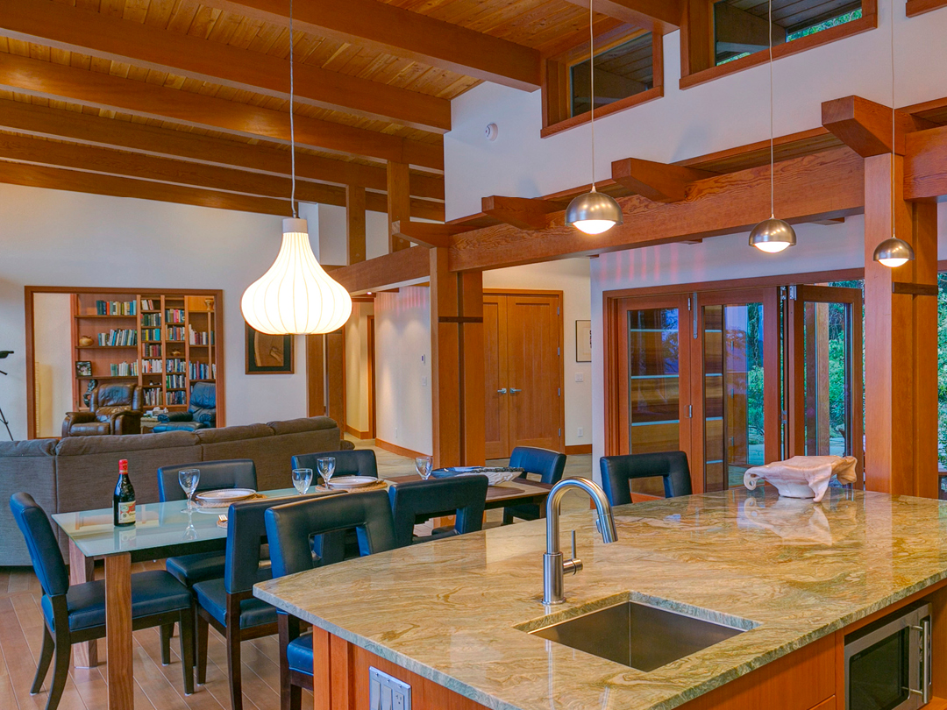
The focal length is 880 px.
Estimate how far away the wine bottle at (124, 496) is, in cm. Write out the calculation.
Edge pixels: (124, 459), (124, 526)
Real size ≈ 27.9 cm
Size in the image = 526 - 459 = 67 px
Distance from the camera = focal length * real size / size in the image = 880 * 27.9 / 67 = 366.4 cm
